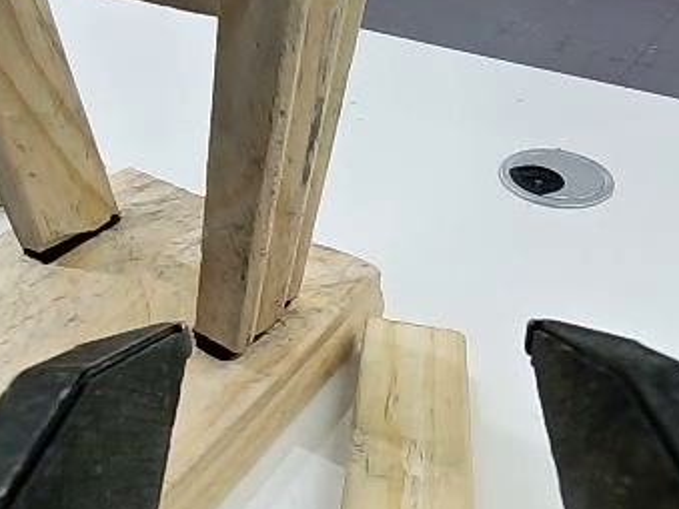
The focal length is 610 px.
**Has the spot at pixel [15, 77] got more than 10 cm of space between it and the camera? Return a boolean.**
true

**Q: distance between the spot at pixel [385, 313] and the spot at pixel [15, 77]? (in centimeters) Just the number.**
15.3

**I'd like to know which is nearer the camera: the spot at pixel [669, 153] or the spot at pixel [139, 229].**
spot at pixel [139, 229]

